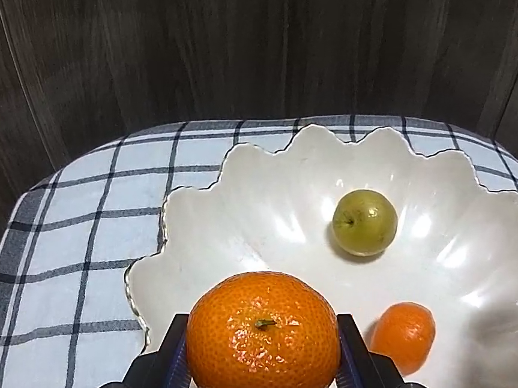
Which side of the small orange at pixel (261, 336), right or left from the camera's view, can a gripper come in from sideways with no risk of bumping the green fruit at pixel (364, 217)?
left
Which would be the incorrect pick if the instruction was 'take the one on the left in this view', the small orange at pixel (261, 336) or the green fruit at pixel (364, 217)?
the green fruit
